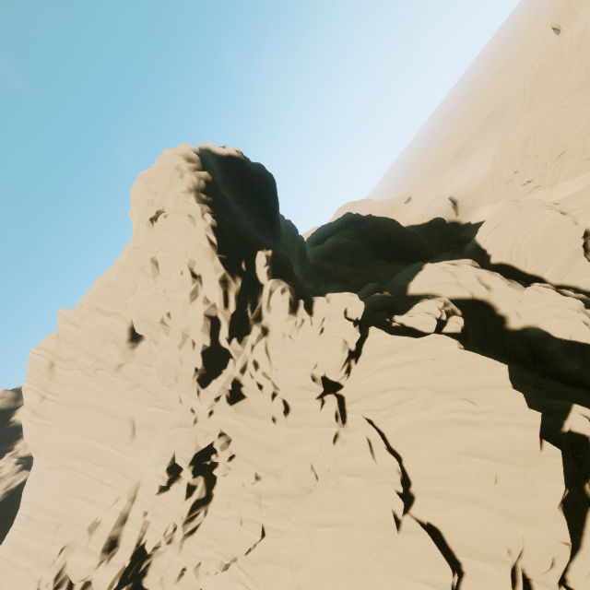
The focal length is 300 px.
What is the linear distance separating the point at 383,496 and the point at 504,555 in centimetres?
450

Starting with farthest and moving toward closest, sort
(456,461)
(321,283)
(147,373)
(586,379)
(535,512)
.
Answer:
(321,283), (147,373), (586,379), (456,461), (535,512)

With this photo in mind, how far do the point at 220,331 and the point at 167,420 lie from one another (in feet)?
28.7

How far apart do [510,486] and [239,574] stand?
654 inches

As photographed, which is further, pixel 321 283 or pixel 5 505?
pixel 5 505

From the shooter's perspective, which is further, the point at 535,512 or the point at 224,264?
the point at 224,264

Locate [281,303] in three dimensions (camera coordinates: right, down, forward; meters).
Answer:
(-0.92, 0.60, 20.23)

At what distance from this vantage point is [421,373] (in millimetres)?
15406

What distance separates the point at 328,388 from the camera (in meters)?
18.7

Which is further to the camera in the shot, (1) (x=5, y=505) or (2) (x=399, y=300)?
(1) (x=5, y=505)

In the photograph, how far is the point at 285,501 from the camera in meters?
17.8

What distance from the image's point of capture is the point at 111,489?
69.7 ft

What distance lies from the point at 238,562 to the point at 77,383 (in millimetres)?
20188

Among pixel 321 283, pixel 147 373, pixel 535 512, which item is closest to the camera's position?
pixel 535 512

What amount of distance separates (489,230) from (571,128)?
25429mm

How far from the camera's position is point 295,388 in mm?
18609

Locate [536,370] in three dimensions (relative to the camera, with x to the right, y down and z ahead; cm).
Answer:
(1683, 524, 2059)

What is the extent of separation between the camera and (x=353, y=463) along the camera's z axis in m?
15.3

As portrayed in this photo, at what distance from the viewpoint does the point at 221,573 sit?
19.2 meters

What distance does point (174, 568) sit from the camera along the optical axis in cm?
2034

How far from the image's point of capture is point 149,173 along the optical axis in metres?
22.0

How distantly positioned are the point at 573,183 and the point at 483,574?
188 feet

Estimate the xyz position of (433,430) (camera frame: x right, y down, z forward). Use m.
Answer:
(6.58, 6.40, 13.98)
